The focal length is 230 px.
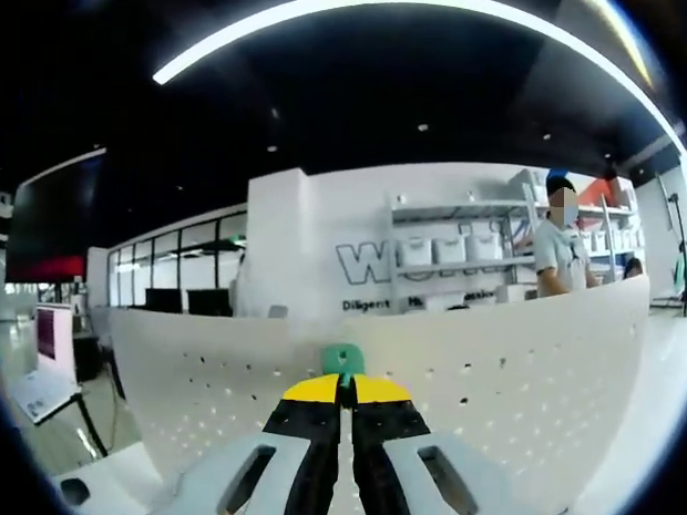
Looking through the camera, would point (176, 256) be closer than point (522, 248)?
No

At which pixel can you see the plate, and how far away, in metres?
(508, 370), 0.114 metres

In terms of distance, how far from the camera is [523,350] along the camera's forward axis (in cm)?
11.3

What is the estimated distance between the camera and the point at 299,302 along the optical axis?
8.101 ft

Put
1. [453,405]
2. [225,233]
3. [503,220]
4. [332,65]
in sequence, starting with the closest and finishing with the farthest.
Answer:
[453,405] < [332,65] < [503,220] < [225,233]

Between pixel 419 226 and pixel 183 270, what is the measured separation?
13.368 ft

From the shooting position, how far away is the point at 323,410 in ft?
0.24

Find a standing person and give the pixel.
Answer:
[557, 258]

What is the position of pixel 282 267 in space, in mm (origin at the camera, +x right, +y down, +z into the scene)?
(-681, 108, 2544)

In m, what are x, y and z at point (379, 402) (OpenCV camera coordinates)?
(0.014, 0.056, 0.077)

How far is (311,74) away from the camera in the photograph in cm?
147.2

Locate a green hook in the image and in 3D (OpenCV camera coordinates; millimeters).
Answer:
(342, 359), at (0, 58, 126)

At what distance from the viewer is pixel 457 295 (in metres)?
2.08

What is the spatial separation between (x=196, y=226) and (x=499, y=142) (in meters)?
4.90

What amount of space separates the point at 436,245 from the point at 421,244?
0.14 meters

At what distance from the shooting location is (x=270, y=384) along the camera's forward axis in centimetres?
14.5

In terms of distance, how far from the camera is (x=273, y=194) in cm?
268.6

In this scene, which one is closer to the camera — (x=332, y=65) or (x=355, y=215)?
(x=332, y=65)

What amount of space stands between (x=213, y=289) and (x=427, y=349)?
3.35 meters

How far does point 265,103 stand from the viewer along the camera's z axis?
1727 millimetres
